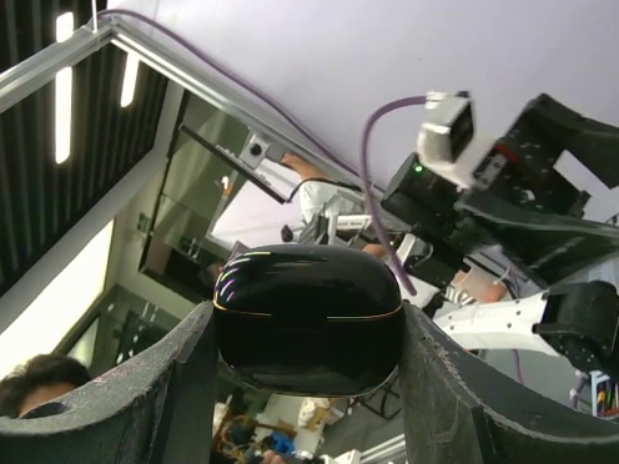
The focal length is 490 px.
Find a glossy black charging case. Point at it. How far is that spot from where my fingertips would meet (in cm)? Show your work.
Where the fingertips would meet: pixel (314, 312), depth ≈ 14.9 cm
Glossy black charging case: pixel (308, 317), depth ≈ 12.9 cm
Ahead = object depth - fingertip depth = 12.9 - 14.9 = -2.0 cm
Right of the fingertips ≈ -0.1 cm
Down from the fingertips ≈ -0.1 cm
Total distance = sqrt(ahead^2 + right^2 + down^2) = sqrt((-2.0)^2 + (-0.1)^2 + (-0.1)^2) = 2.0 cm
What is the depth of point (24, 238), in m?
3.639
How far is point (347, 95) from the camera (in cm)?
81.7
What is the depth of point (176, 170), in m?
4.693
